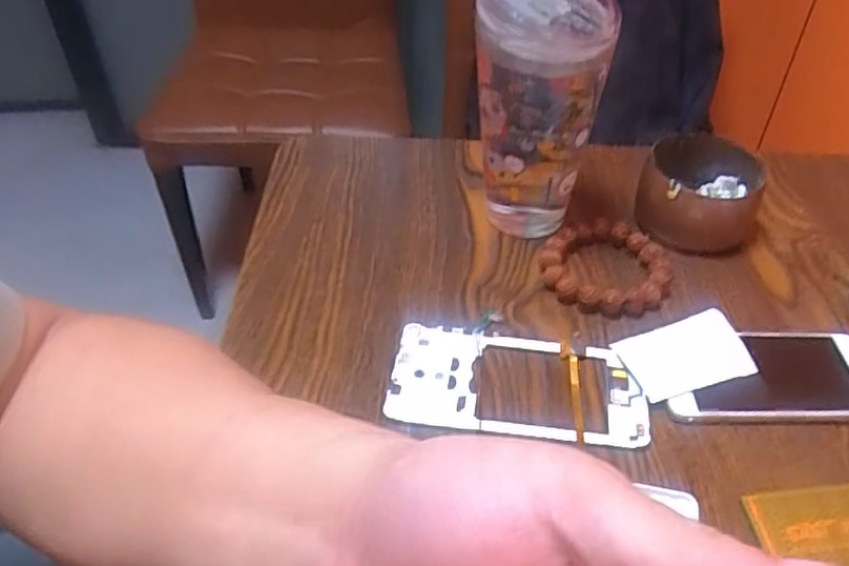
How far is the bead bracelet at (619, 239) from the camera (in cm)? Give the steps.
Edges: (538, 269), (671, 269)
Real size: about 8.9 cm
Size in the image = 671 - 538 = 133 px
Focal length: about 690 px
Depth = focal length * real size / size in the image = 690 * 8.9 / 133 = 46.2 cm
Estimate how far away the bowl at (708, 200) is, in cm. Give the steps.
Edges: (635, 193), (763, 193)
Real size: about 9.5 cm
Size in the image = 763 - 635 = 128 px
Depth = focal length * real size / size in the image = 690 * 9.5 / 128 = 51.2 cm
